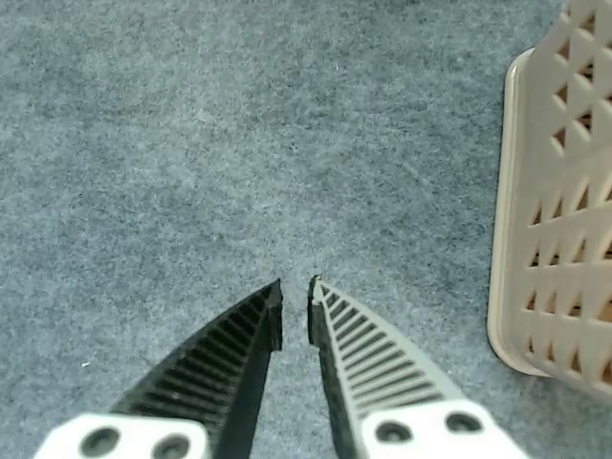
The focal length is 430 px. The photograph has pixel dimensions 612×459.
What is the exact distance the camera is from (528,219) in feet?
0.54

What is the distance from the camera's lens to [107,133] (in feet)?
0.70

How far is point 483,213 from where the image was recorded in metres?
0.19

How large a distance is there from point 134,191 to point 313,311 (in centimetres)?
12.6

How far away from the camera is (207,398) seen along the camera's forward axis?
8.6cm

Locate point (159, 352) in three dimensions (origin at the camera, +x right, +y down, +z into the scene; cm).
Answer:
(-6.6, 5.5, 19.6)

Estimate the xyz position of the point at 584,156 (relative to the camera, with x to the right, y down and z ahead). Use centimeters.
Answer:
(8.1, -2.1, 12.6)

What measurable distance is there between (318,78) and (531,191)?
106 millimetres

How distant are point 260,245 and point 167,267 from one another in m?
0.04

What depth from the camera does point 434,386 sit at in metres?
0.09

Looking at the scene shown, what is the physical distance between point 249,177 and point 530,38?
144mm

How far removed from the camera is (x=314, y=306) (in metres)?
0.12

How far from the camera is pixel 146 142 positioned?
0.689 feet

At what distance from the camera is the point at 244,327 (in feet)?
0.38

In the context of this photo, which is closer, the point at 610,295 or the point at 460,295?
the point at 610,295

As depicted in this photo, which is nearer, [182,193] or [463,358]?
[463,358]

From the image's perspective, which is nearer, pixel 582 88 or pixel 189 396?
pixel 189 396
